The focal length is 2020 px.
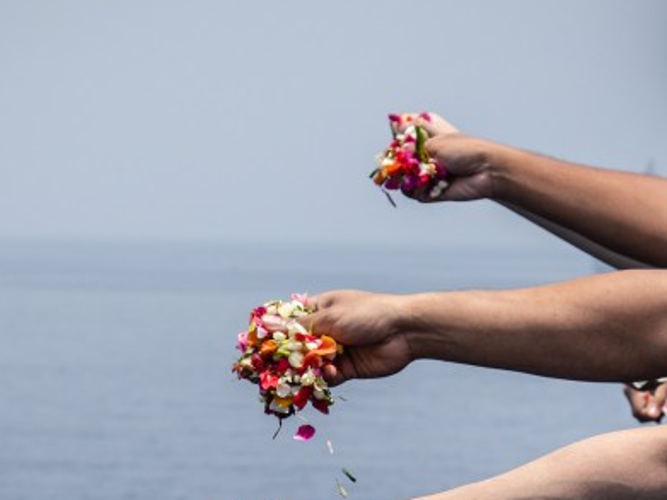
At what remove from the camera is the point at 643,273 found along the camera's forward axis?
4712mm

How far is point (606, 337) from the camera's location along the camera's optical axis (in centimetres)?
472

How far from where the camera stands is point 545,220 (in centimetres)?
574

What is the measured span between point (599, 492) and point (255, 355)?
4.38 feet

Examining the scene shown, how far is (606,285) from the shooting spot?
4763 mm

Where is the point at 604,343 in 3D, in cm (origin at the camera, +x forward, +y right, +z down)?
(473, 64, 22)

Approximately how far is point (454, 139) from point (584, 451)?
213cm

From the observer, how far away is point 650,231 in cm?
549

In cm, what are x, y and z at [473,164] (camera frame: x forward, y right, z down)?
(587, 41, -25)

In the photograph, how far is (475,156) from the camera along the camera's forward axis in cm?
585

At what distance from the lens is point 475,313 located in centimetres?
475

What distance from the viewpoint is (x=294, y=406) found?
4.88 m

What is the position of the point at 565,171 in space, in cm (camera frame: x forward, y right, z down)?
(568, 65, -22)

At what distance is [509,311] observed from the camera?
475 centimetres
